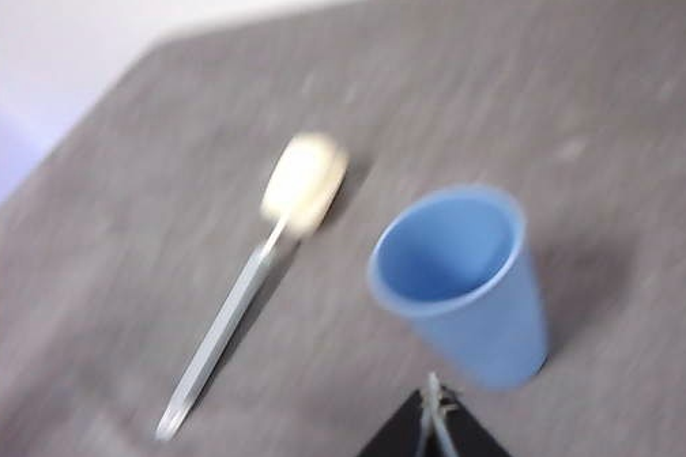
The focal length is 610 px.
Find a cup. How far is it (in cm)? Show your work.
Location: (451, 267)
Edge pixels: (435, 192), (472, 379)
Size in pixels = √((472 - 435)² + (379 - 192)²) = 191 px
Physical size ≈ 11.2 cm
Distance = focal length · physical size / size in pixels = 610 · 11.2 / 191 = 35.8 cm
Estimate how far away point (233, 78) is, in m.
0.78
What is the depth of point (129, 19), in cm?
95.5
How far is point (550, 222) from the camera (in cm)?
44.0
